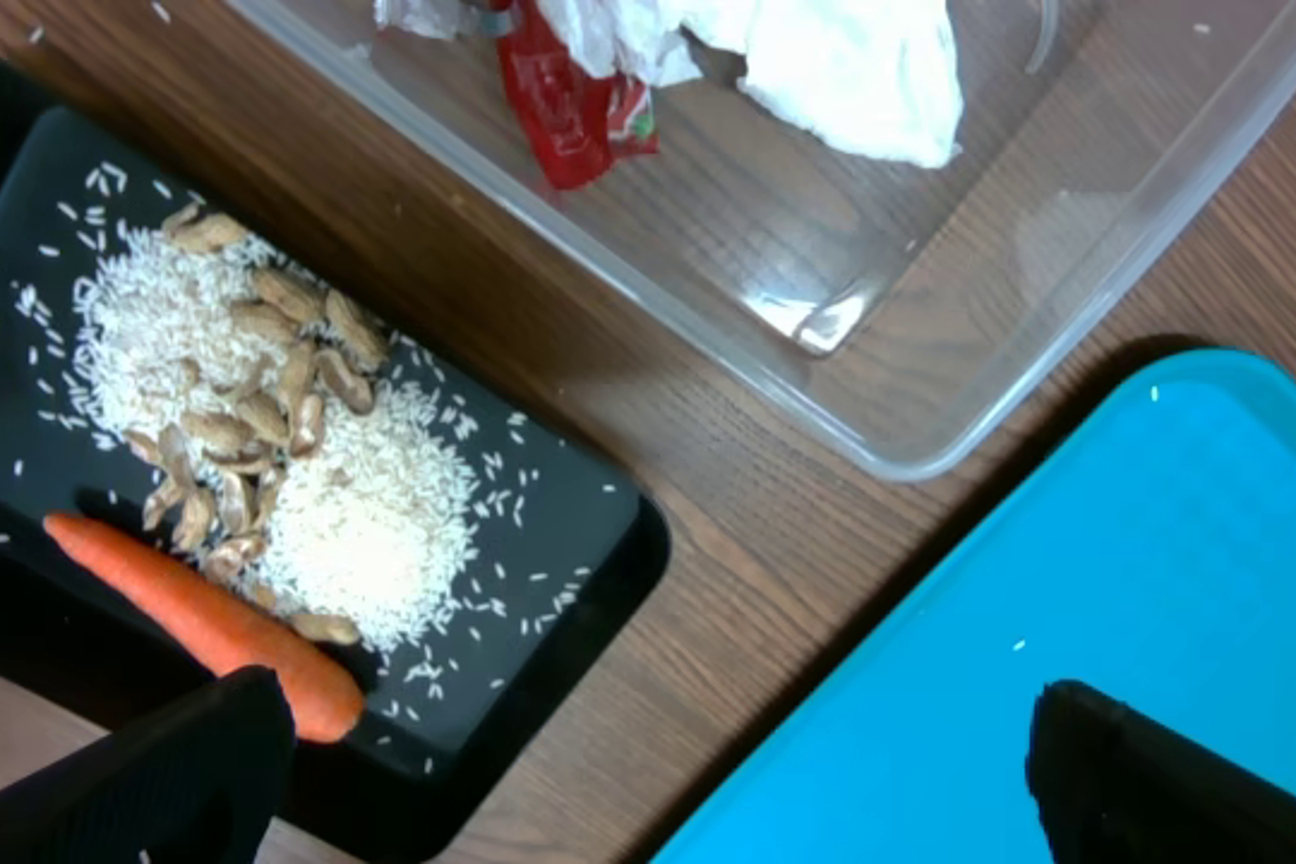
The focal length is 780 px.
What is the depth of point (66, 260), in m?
0.269
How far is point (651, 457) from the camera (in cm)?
30.3
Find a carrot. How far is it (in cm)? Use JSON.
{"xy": [219, 627], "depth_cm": 29.2}
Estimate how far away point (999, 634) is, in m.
0.327
